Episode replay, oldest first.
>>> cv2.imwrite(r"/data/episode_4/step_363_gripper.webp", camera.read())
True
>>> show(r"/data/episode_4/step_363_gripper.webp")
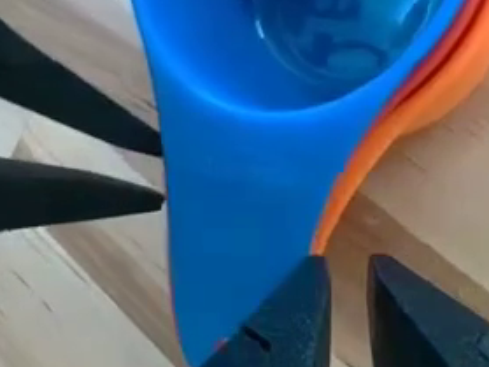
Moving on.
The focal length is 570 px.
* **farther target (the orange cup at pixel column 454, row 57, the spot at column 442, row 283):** the spot at column 442, row 283
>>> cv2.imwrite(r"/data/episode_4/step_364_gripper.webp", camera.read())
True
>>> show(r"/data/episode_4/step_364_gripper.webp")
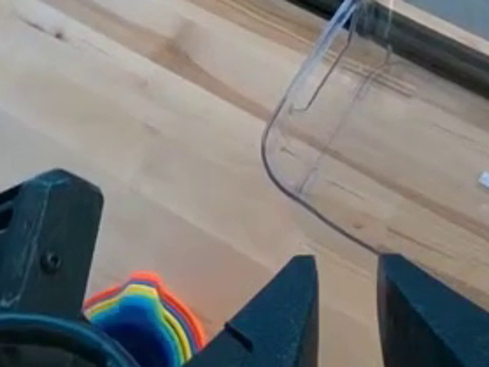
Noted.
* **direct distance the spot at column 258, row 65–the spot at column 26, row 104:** 17.3cm
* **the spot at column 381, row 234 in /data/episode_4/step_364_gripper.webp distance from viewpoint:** 37.1cm
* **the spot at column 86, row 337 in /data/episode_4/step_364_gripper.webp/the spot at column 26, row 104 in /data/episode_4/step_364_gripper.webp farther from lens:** the spot at column 26, row 104 in /data/episode_4/step_364_gripper.webp
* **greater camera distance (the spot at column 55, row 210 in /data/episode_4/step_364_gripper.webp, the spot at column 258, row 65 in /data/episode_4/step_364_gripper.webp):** the spot at column 258, row 65 in /data/episode_4/step_364_gripper.webp
